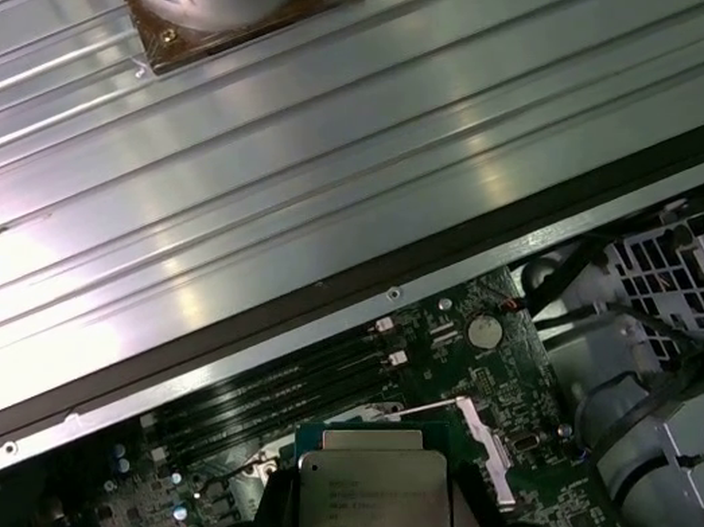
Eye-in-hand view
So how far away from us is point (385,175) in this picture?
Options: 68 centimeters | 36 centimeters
36 centimeters
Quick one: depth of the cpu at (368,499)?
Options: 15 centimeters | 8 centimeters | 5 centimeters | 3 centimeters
15 centimeters
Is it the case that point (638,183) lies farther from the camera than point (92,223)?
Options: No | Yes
No
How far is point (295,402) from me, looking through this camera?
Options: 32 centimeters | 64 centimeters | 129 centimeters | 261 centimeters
32 centimeters
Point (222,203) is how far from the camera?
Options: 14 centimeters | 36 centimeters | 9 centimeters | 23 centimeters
36 centimeters
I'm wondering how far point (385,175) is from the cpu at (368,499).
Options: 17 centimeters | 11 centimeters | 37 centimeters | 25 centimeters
25 centimeters
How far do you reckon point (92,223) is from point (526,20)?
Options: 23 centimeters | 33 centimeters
33 centimeters
